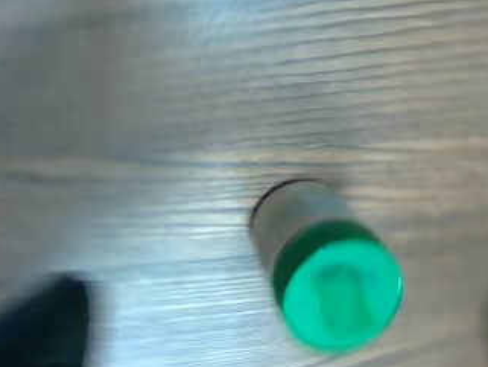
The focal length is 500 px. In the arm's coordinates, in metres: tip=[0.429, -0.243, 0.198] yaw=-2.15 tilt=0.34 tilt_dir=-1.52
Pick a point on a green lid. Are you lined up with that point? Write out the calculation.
Green lid: pixel (344, 287)
Where the gripper would land: (188, 95)
Offset right in the image ≈ 0.065 m
Offset up in the image ≈ -0.085 m
Image right, in the arm's axes = (cos(yaw), sin(yaw)) = (cos(-2.15), sin(-2.15)) = (-0.547, -0.837)
Image up, in the arm's axes = (-sin(yaw), cos(yaw)) = (0.837, -0.547)
Move = offset right × image right + offset up × image up = 0.065 × (-0.547, -0.837) + (-0.085) × (0.837, -0.547) = (-0.107, -0.008) m
Target = tip + move = (0.429, -0.243) + (-0.107, -0.008) = (0.322, -0.251) m
Distance to move = √((-0.107)² + (-0.008)²) = 0.107 m
Lined up (within 0.02 m)? 0.107 ≥ 0.02, so no
